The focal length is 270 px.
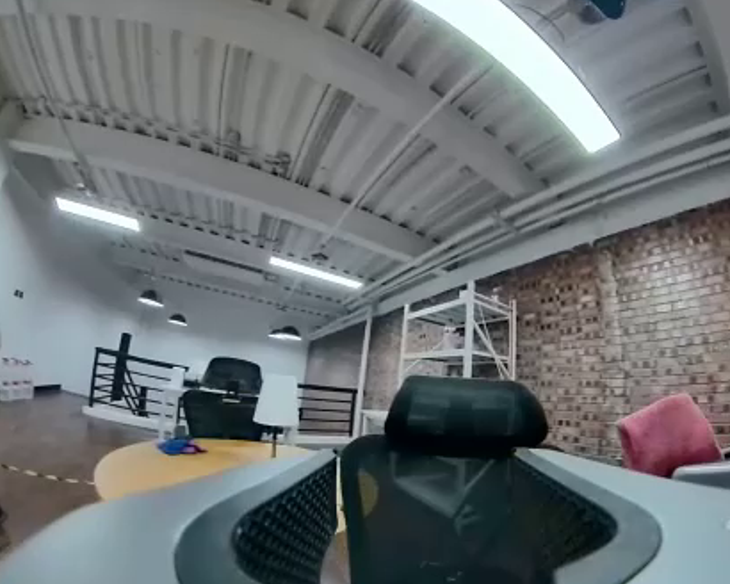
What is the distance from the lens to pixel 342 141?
2143 millimetres

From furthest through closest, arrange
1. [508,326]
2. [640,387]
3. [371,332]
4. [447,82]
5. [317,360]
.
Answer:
1. [317,360]
2. [371,332]
3. [508,326]
4. [447,82]
5. [640,387]

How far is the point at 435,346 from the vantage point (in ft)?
10.558

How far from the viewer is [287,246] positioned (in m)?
4.125

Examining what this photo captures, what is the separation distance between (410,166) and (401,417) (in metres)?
2.274

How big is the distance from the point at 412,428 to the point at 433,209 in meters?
2.643

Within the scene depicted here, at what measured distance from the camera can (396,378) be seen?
3852mm

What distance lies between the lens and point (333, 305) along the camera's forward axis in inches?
216.82

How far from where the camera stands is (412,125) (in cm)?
155.7

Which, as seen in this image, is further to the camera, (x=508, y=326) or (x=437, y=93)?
(x=508, y=326)

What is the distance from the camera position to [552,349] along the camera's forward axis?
1746 mm

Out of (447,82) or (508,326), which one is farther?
(508,326)

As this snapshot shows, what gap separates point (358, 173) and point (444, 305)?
145.5 cm

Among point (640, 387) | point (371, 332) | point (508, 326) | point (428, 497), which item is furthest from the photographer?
point (371, 332)

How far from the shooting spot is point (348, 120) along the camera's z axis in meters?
1.932

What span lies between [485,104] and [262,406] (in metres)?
2.129

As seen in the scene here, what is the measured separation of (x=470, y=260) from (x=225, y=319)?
4489 mm

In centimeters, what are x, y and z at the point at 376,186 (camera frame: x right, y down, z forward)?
(9.1, -105.3, 263.0)

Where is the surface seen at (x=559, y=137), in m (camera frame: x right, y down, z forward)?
(1.365, -1.208, 1.542)

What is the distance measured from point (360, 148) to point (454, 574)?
2.539m

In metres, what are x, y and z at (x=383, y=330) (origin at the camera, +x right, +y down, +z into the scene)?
(0.311, 0.656, 4.598)

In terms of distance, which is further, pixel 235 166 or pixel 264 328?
pixel 264 328

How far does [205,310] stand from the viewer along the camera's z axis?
4928 mm
